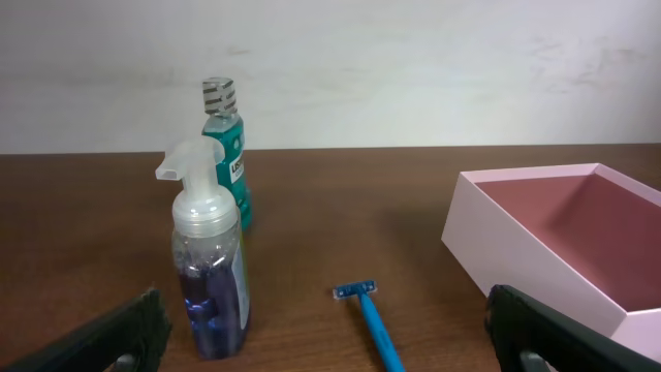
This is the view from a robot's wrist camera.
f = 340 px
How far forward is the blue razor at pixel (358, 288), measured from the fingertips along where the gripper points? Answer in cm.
17.3
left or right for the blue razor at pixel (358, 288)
right
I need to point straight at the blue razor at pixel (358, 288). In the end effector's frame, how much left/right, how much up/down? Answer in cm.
right: 2.6, down: 15.5
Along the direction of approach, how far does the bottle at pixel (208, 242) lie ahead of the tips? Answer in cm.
10.6
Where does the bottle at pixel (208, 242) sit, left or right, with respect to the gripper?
left
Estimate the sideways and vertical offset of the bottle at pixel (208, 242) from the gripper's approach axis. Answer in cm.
left: 7.8, down: 5.4
